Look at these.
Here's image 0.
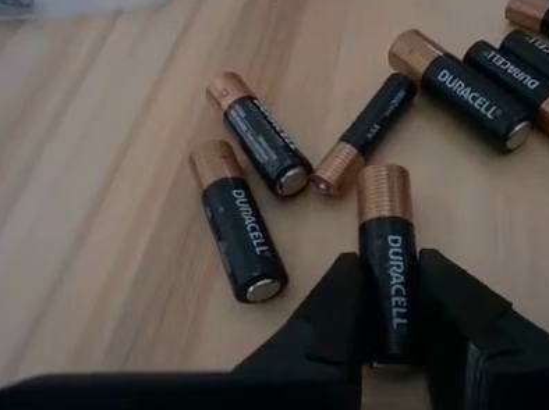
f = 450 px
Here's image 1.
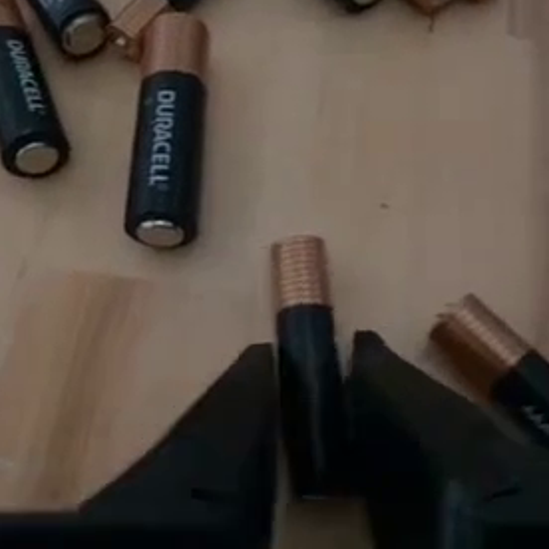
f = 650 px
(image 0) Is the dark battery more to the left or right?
right

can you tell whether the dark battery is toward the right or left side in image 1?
left

